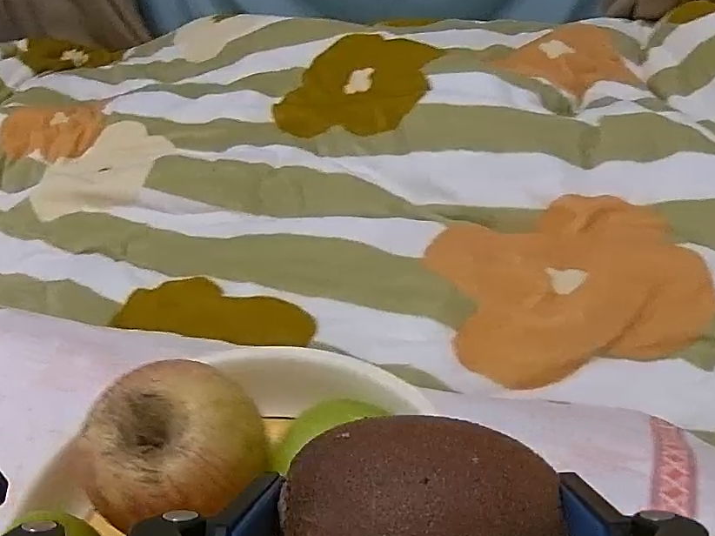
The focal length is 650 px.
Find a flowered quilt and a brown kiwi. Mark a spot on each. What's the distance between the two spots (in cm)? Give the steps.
Flowered quilt: pixel (671, 221), depth ≈ 61.0 cm
Brown kiwi: pixel (405, 516), depth ≈ 11.4 cm
Offset across the image ≈ 29.9 cm
Depth offset = 61.0 - 11.4 = 49.6 cm
Distance = √(offset across the image² + depth offset²) = √(29.9² + 49.6²) = 57.9 cm
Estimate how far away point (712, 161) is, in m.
0.637
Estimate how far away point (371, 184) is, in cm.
74.5
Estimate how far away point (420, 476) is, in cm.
11.8
